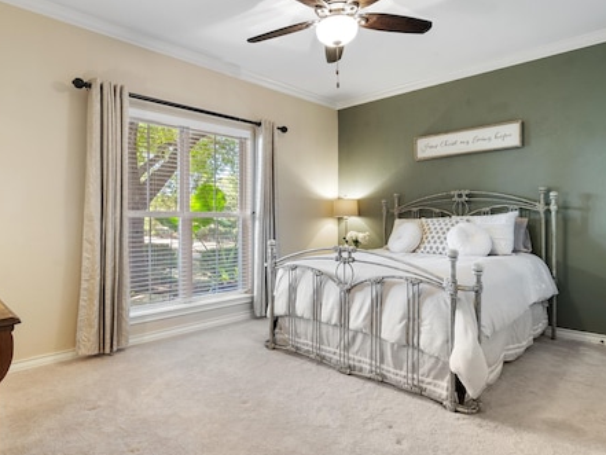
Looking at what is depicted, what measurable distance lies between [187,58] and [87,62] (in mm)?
951

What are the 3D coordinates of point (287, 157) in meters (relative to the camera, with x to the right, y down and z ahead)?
(-0.20, -0.84, 4.77)

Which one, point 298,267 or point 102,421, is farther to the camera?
point 298,267

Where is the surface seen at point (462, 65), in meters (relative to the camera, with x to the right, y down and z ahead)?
(1.62, -1.68, 4.23)

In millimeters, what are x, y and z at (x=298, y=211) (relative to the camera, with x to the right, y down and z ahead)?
(-69, -207, 4924)

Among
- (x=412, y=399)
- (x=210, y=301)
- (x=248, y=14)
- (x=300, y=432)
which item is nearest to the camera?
(x=300, y=432)

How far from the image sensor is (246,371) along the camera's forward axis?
2863 mm

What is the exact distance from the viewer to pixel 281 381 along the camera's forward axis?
2712 mm

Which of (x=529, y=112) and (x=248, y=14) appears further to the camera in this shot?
(x=529, y=112)

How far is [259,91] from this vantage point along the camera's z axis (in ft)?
14.6

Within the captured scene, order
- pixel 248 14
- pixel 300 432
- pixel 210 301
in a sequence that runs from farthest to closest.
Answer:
pixel 210 301
pixel 248 14
pixel 300 432

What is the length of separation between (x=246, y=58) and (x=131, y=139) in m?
1.41

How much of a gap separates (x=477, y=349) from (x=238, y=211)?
8.99ft

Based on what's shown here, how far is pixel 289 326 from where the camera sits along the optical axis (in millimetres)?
3319

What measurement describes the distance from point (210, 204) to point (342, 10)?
7.59 ft

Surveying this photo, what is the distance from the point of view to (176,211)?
12.3ft

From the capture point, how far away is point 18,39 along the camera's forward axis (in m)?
2.70

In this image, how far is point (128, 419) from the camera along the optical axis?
7.04 feet

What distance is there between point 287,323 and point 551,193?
2687 millimetres

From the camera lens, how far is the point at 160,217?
3642 millimetres

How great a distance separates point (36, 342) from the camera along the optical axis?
283 centimetres

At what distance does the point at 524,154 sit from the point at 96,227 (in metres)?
3.94
